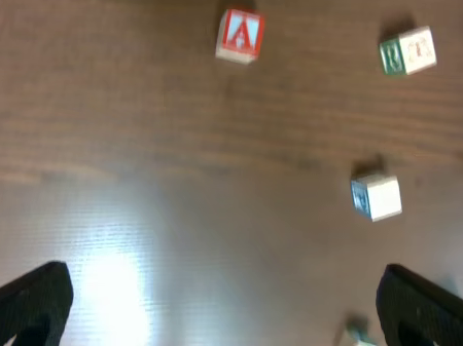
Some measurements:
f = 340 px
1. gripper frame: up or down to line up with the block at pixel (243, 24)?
up
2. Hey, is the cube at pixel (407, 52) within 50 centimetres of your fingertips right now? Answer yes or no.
yes
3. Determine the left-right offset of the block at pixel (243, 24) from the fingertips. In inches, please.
0.7 to the right
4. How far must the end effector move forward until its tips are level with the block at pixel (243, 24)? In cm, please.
20.1
